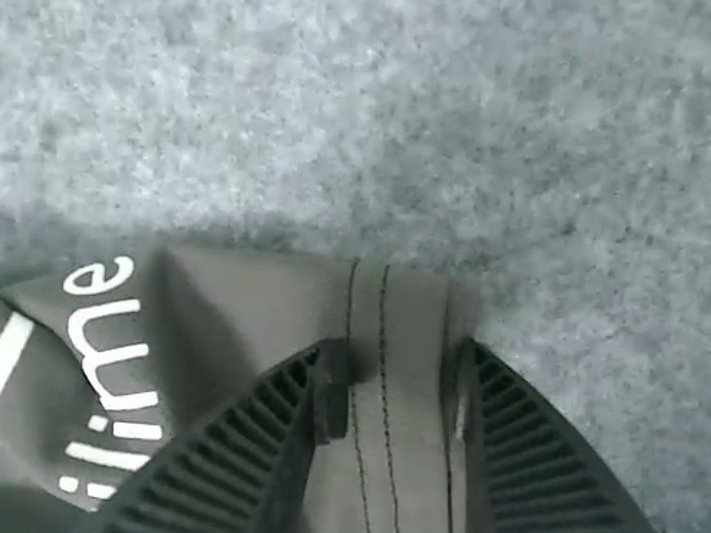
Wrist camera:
[INFO] pixel x=62, y=226 distance from viewpoint: 0.137 metres
[INFO] pixel x=326, y=517 z distance from camera: 0.141 metres
[INFO] pixel x=592, y=135 observed depth: 0.124 metres
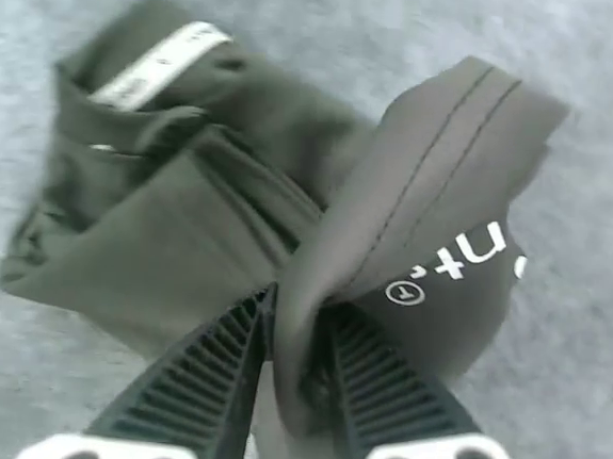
[INFO] pixel x=98, y=132 distance from viewpoint: 0.168 metres
[INFO] pixel x=237, y=245 z distance from camera: 0.181 metres
[INFO] pixel x=119, y=413 observed depth: 0.084 metres
